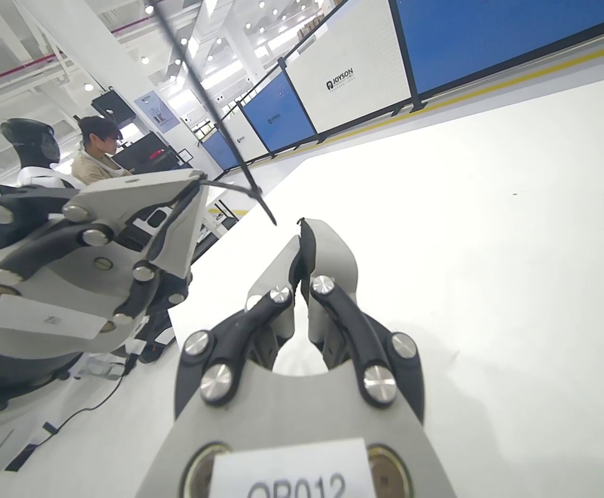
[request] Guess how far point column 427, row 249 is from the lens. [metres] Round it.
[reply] 0.23 metres
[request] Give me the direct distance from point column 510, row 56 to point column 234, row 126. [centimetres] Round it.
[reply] 411 centimetres
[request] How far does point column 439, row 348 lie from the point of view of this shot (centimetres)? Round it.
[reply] 16 centimetres
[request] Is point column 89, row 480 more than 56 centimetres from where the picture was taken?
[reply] yep
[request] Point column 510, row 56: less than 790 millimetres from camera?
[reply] nope
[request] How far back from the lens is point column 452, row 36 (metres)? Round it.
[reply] 1.68 metres
